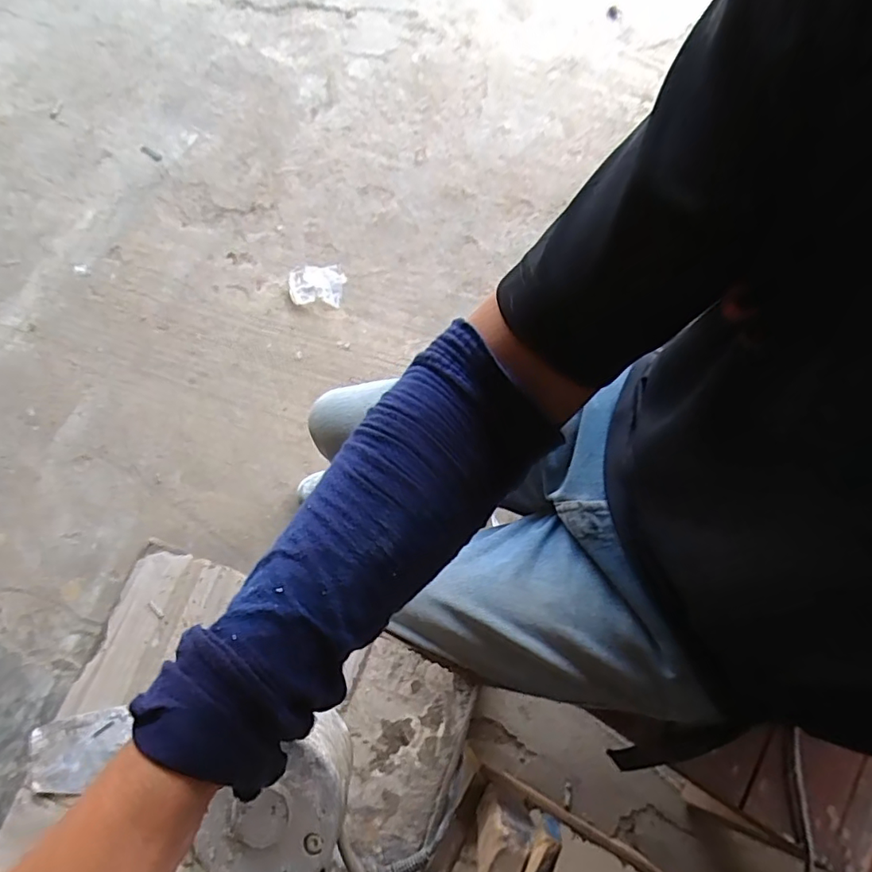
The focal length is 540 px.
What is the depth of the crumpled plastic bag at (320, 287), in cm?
117.3
